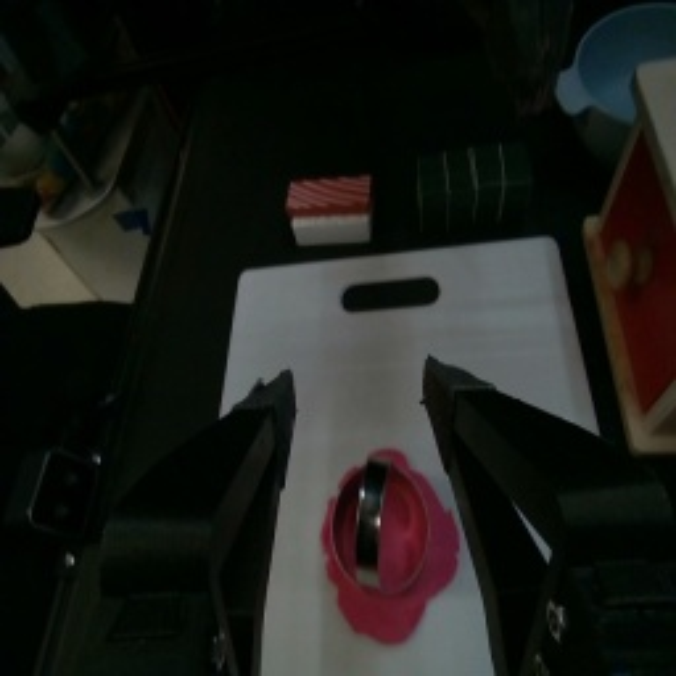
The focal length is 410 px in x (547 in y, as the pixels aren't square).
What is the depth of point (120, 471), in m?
0.323
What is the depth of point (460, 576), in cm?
25.0
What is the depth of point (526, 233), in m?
0.339
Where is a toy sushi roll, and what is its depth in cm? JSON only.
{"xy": [476, 180], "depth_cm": 33.3}
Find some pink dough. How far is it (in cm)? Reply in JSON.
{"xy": [397, 603], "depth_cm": 24.9}
